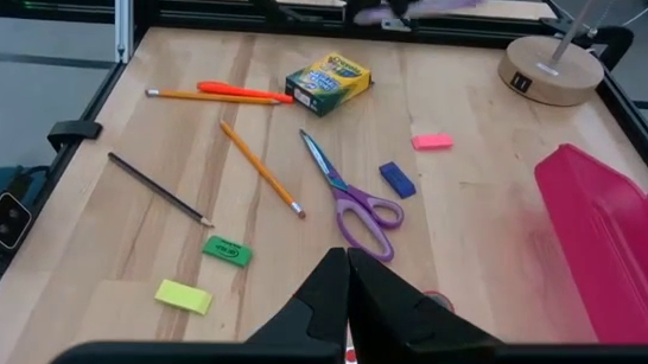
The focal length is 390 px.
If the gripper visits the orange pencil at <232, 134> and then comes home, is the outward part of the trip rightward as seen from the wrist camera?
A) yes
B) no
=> B) no
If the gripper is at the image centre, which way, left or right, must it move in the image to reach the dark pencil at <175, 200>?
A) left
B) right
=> A) left
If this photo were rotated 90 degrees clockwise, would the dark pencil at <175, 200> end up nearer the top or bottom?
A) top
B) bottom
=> A) top
